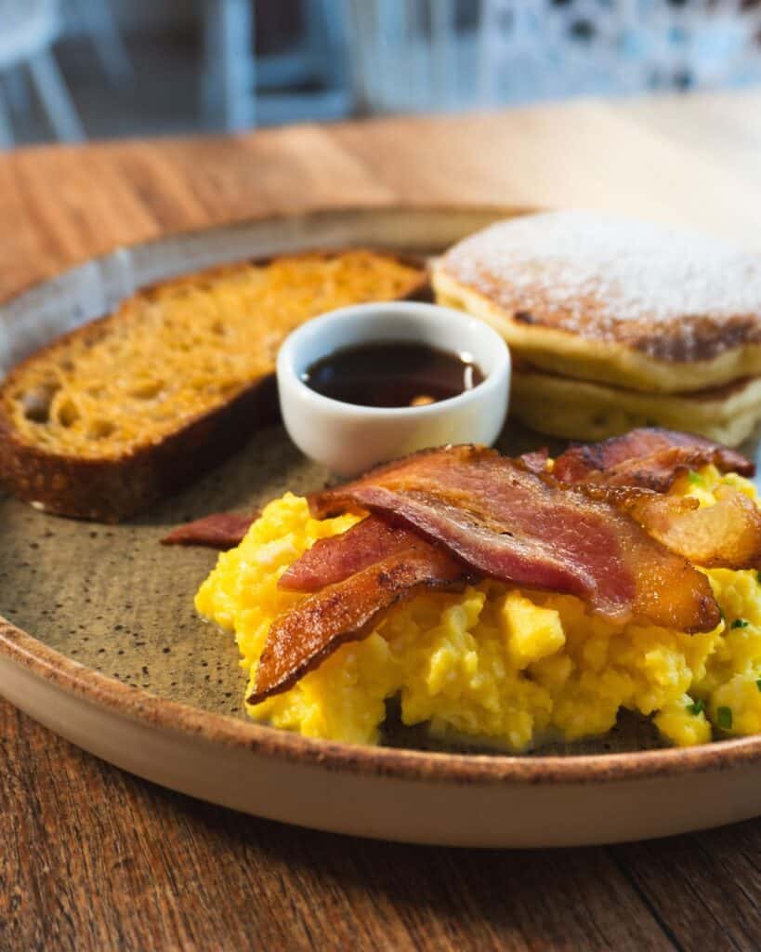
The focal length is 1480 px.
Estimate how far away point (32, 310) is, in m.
0.47
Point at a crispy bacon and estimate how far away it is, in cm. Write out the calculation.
Location: (532, 534)
Edges: (316, 494), (715, 602)
Size in pixels = sqrt((715 - 316)^2 + (602 - 494)^2) = 413 px
Actual size ≈ 9.6 cm
Depth = focal length * actual size / size in pixels = 1480 * 9.6 / 413 = 34.4 cm
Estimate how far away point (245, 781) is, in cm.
30.5
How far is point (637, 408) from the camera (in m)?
0.42
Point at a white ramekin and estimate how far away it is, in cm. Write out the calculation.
Location: (392, 426)
Edges: (280, 401), (508, 370)
Size in pixels = sqrt((508 - 280)^2 + (401 - 370)^2) = 230 px
Actual size ≈ 6.4 cm
Depth = focal length * actual size / size in pixels = 1480 * 6.4 / 230 = 41.2 cm
